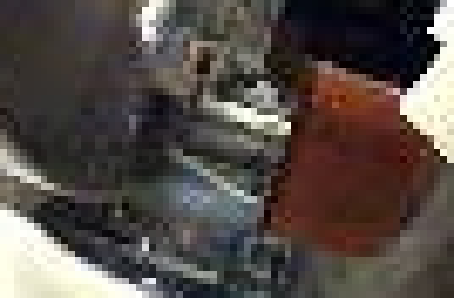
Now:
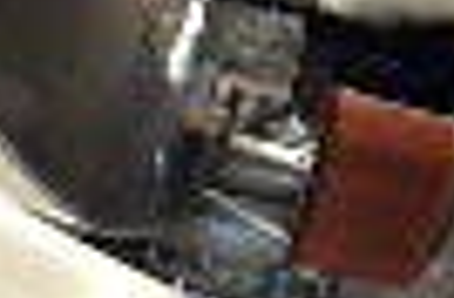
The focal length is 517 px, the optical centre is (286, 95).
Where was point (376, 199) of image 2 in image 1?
[347, 172]
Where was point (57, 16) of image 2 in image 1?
out of view
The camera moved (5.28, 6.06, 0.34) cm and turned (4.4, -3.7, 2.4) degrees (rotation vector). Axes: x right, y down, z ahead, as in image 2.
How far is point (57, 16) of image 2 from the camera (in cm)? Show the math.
Match in image 1: out of view, so can't triangulate
Estimated depth ≈ 264.7 cm
